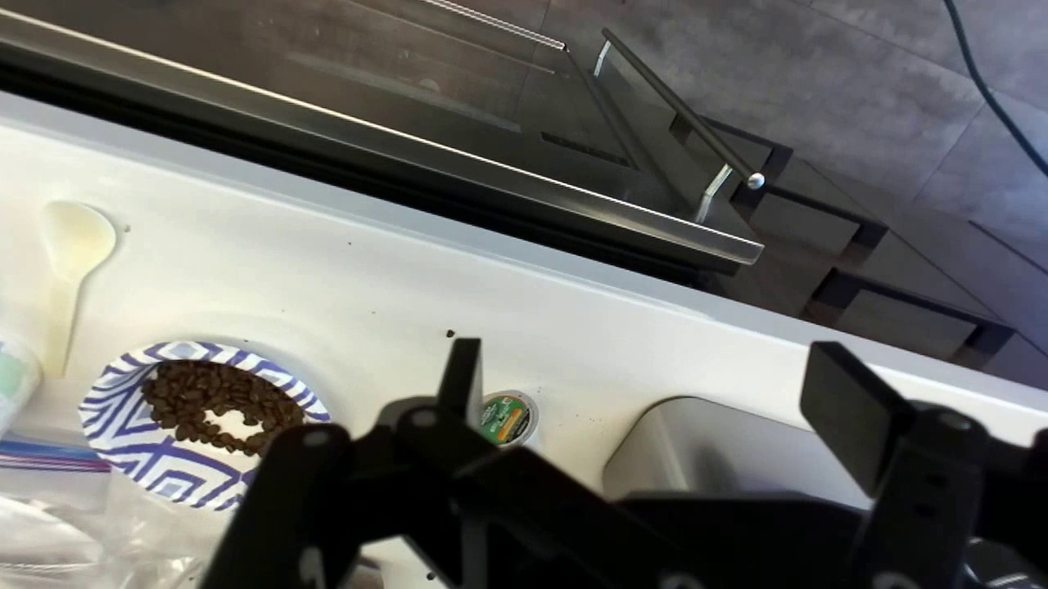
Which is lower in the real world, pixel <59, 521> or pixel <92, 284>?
pixel <92, 284>
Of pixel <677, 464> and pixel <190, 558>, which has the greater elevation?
pixel <677, 464>
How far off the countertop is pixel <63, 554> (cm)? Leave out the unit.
3.1
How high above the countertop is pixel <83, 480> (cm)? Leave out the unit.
1.7
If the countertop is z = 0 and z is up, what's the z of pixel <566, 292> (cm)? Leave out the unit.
0.0
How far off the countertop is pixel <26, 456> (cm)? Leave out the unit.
2.0
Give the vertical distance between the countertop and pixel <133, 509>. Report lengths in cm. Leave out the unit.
1.7
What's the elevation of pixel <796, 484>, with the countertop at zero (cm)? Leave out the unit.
6.5
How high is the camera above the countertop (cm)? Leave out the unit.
32.3
